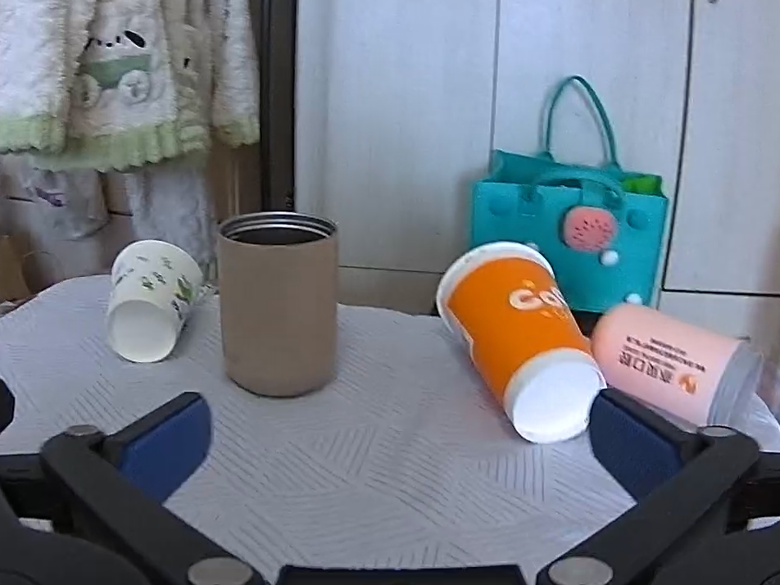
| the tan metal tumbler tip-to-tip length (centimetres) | 12 |
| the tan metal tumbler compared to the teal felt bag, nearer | tan metal tumbler |
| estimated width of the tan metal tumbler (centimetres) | 7 |
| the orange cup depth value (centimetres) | 38 |
